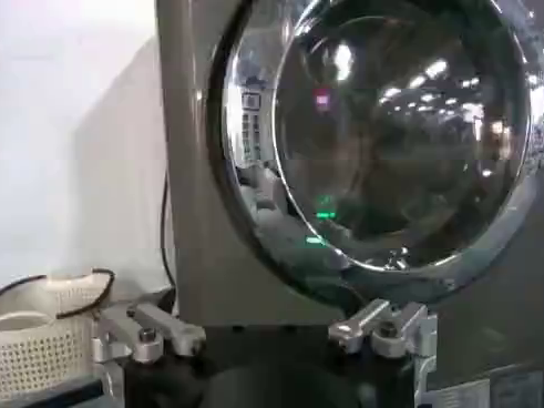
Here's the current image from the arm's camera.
The surface at <524, 294> and the door @ <386, 122> are 41 cm apart.
The depth of the door @ <386, 122> is 59 cm.
In this photo, of the surface at <498, 151> and the surface at <54, 106>, the more distant one is the surface at <54, 106>.
The difference in camera distance, the surface at <363, 23> minus the surface at <258, 140>, is 9 cm.
The distance separating the surface at <258, 140> and the surface at <498, 151> is roughly 39 cm.
The camera is separated from the surface at <191, 245> by 51 cm.
